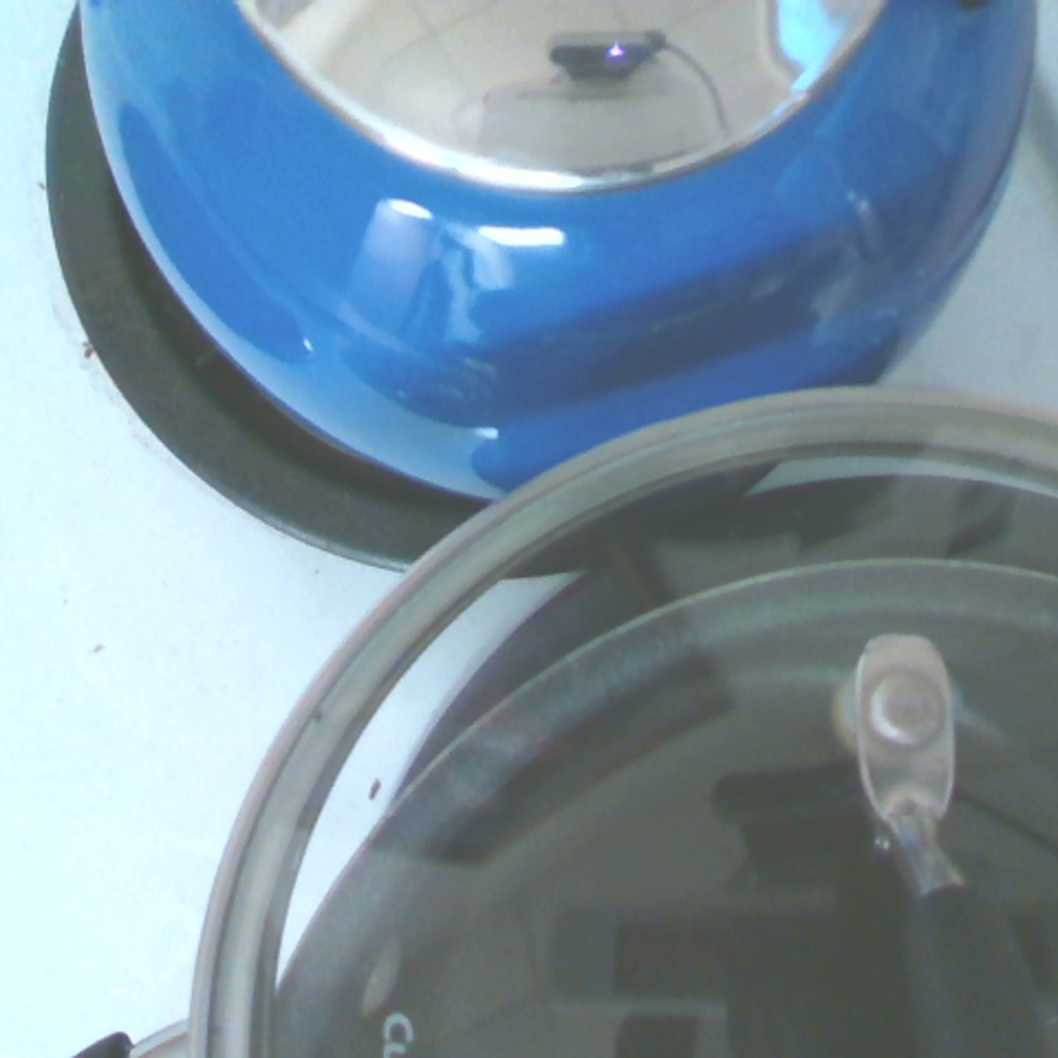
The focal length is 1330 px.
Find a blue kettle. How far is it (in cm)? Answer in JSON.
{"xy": [567, 287], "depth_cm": 18.9}
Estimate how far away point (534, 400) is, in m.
0.206
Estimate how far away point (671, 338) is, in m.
0.199
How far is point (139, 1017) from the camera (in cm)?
27.9
